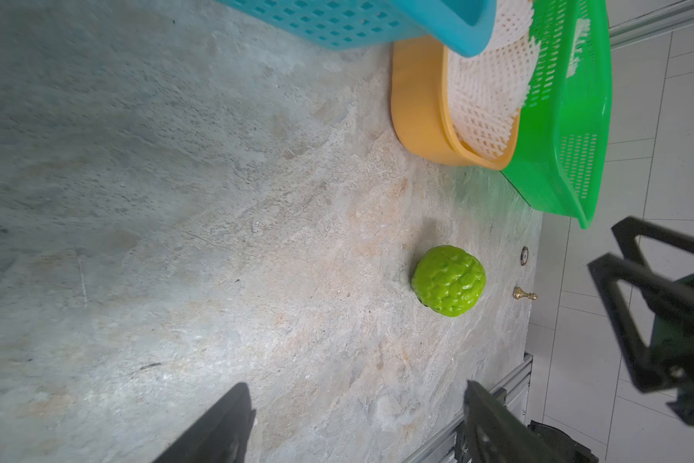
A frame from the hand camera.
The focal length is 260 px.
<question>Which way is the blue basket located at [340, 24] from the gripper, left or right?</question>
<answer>That's left.</answer>
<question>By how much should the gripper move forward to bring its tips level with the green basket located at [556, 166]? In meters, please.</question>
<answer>Something like 0.25 meters.</answer>
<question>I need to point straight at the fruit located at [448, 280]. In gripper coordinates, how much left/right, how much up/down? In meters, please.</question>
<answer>The in-plane displacement from the gripper axis to the fruit located at [448, 280] amounts to 0.09 meters to the right and 0.06 meters down.</answer>
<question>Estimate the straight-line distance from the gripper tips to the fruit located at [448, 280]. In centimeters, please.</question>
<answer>Around 18 centimeters to the fruit located at [448, 280].</answer>
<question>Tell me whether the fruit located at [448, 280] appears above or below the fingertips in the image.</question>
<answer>In the image, the fruit located at [448, 280] is above the fingertips.</answer>
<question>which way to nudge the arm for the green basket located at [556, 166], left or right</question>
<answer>Hmm, right.</answer>
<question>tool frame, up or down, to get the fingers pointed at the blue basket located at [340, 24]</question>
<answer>In the end effector's frame, the vertical direction toward the blue basket located at [340, 24] is up.</answer>
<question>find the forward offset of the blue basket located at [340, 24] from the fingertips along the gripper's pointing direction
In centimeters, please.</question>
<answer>The blue basket located at [340, 24] is 13 centimeters ahead.</answer>
